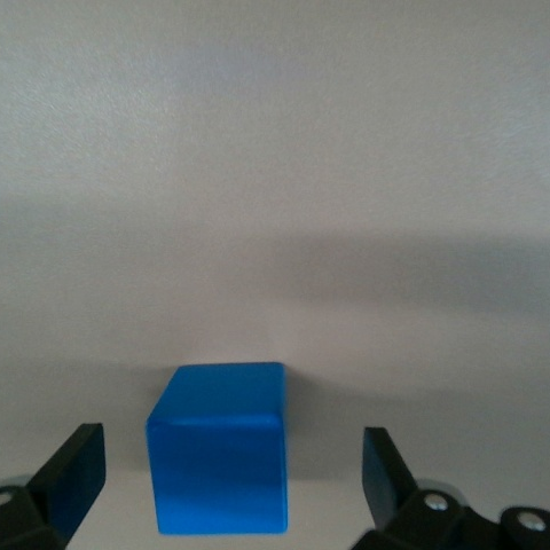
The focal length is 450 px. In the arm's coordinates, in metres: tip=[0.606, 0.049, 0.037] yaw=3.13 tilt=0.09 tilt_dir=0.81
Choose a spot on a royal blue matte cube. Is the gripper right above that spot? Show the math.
Royal blue matte cube: pixel (220, 448)
Where the gripper would land: (238, 438)
Gap right in the picture: about -0.005 m
Gap up in the picture: about -0.001 m
Picture right, in the arm's axes = (cos(yaw), sin(yaw)) = (cos(3.13), sin(3.13)) = (-1.000, 0.012)
Picture up, in the arm's axes = (-sin(yaw), cos(yaw)) = (-0.012, -1.000)
Move = gap right * picture right + gap up * picture up = -0.005 * (-1.000, 0.012) + (-0.001) * (-0.012, -1.000) = (0.005, 0.001) m
New position = tip + move = (0.606, 0.049) + (0.005, 0.001) = (0.611, 0.050) m
Length of the move = sqrt(0.005^2 + 0.001^2) = 0.005 m
Lined up (within 0.02 m)? 0.005 < 0.02, so yes
